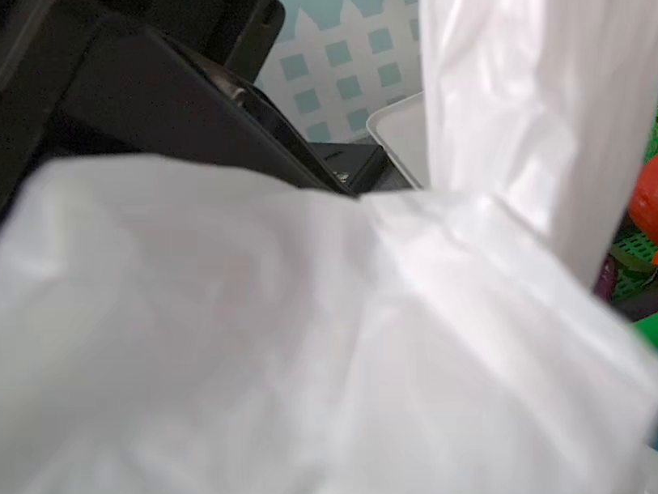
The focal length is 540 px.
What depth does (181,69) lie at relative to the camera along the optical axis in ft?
0.381

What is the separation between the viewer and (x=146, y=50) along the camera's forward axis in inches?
4.53

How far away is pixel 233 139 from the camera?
11.7 centimetres

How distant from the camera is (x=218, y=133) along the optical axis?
0.117m

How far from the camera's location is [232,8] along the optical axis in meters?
0.158

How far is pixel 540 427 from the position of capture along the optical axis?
2.67 inches

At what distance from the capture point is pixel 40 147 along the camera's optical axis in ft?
0.388

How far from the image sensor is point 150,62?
0.379 feet

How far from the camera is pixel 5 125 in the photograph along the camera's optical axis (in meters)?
0.119

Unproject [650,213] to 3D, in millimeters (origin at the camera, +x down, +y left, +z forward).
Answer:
(-20, -240, 367)

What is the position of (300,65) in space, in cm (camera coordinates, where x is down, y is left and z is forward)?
(-23.2, 3.6, 75.4)
